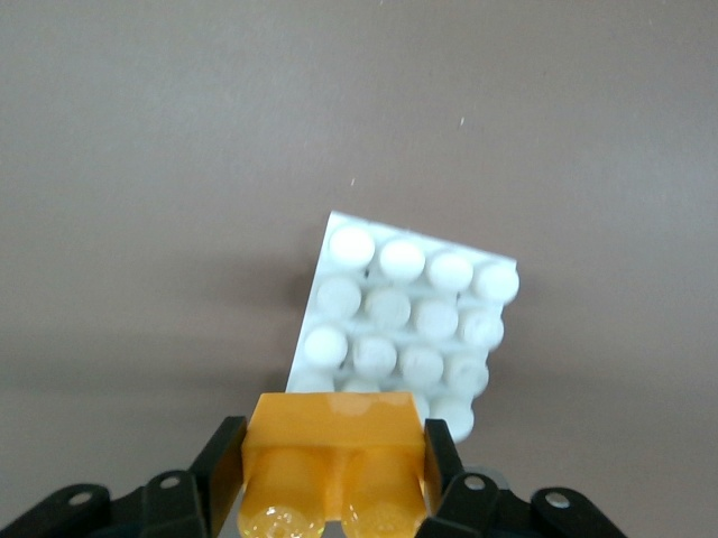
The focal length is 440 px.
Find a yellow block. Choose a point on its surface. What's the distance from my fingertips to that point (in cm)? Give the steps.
Where the fingertips would meet: pixel (335, 438), depth: about 16.4 cm
Yellow block: pixel (325, 456), depth: about 14.4 cm
Ahead = object depth - fingertip depth = 14.4 - 16.4 = -2.0 cm
Right of the fingertips: about -0.2 cm
Down from the fingertips: about -0.1 cm
Straight-line distance = sqrt(ahead^2 + right^2 + down^2) = sqrt((-2.0)^2 + (-0.2)^2 + (-0.1)^2) = 2.0 cm
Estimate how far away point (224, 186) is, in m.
0.258
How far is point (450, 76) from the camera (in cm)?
26.4
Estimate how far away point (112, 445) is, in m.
0.279
